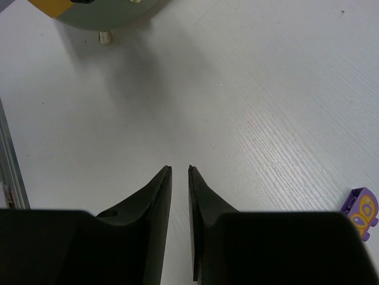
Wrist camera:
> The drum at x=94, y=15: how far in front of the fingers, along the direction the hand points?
0.274 m.
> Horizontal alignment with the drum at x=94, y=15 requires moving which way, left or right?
Left.
